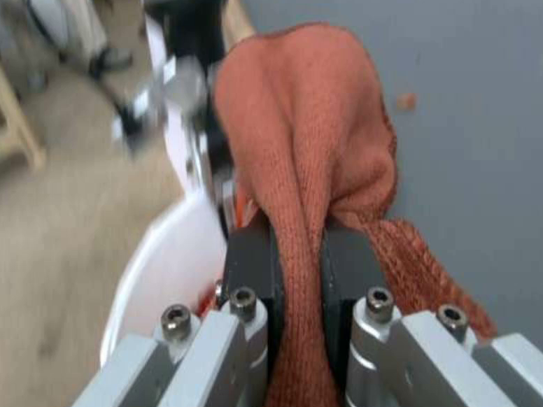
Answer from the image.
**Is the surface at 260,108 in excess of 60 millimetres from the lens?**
Yep.

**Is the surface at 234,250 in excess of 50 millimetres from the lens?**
Yep.

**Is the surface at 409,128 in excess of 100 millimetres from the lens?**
Yep.

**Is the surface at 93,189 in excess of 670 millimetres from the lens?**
Yep.

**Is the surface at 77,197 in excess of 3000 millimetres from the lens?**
Nope.

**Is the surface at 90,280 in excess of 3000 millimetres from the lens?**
Nope.

